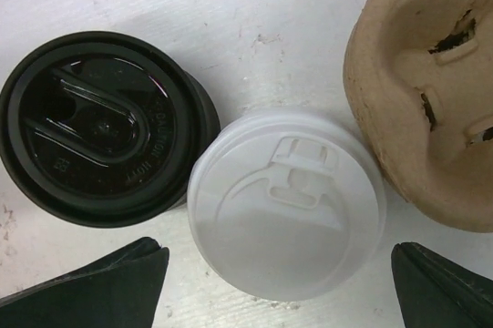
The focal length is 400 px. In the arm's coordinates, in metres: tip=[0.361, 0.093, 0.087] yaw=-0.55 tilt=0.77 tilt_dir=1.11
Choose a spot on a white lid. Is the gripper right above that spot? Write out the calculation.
White lid: pixel (289, 203)
Where the gripper would land: (283, 233)
Offset right in the image ≈ 0.002 m
Offset up in the image ≈ 0.014 m
Image right, in the arm's axes = (cos(yaw), sin(yaw)) = (cos(-0.55), sin(-0.55)) = (0.853, -0.523)
Image up, in the arm's axes = (-sin(yaw), cos(yaw)) = (0.523, 0.853)
Move = offset right * image right + offset up * image up = 0.002 * (0.853, -0.523) + 0.014 * (0.523, 0.853) = (0.009, 0.011) m
Target = tip + move = (0.361, 0.093) + (0.009, 0.011) = (0.370, 0.104) m
Distance to move = sqrt(0.009^2 + 0.011^2) = 0.014 m
Lined up (within 0.02 m)? 0.014 < 0.02, so yes
